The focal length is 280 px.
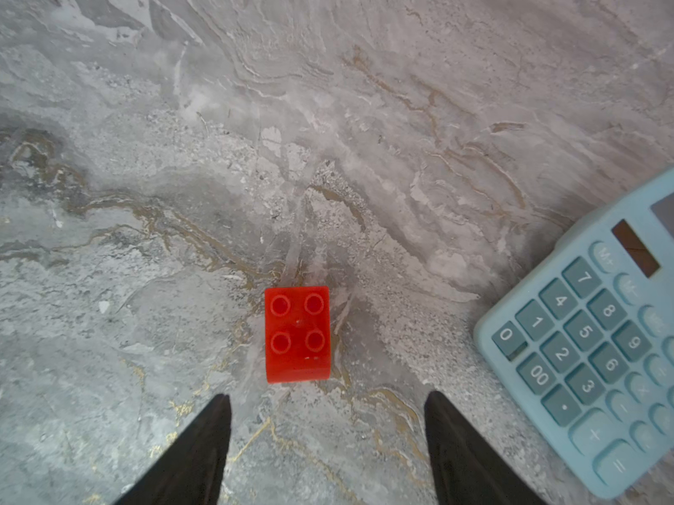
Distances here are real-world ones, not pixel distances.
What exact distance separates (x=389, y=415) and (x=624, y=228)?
0.532 ft

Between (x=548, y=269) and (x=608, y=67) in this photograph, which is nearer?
(x=548, y=269)

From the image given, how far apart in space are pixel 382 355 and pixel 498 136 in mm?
148

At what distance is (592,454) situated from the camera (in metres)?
0.16

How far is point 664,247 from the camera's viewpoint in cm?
15.9

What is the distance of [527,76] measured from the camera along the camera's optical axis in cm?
18.9

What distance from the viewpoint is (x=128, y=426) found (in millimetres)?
141

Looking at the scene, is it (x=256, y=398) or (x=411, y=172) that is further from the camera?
(x=411, y=172)

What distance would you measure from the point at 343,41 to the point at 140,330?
0.19 m

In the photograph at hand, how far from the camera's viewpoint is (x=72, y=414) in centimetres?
13.8

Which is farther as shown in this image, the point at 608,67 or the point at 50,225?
the point at 608,67

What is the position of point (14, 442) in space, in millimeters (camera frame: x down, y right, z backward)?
(86, -156, -134)

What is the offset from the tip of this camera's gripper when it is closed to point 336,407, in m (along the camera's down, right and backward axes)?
(0.030, 0.001, -0.061)

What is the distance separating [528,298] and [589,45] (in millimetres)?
175

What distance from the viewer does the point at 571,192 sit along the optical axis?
0.19 meters

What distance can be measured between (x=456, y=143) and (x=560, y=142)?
0.242 ft

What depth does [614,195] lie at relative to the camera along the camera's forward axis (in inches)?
7.53

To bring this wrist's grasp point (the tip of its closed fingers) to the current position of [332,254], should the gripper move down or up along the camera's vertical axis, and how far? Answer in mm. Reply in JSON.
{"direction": "up", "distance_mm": 48}

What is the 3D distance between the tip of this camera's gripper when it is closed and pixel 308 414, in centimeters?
6.9

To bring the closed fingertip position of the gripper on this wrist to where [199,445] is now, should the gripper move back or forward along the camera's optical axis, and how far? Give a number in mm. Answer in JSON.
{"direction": "back", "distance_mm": 24}

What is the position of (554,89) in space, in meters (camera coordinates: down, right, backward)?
(-0.102, 0.146, -0.191)

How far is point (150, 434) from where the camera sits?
0.14m

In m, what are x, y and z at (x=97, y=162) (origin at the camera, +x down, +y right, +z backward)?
(-0.045, -0.129, -0.148)

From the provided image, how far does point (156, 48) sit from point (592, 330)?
0.29 metres

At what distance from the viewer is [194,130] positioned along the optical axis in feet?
0.51
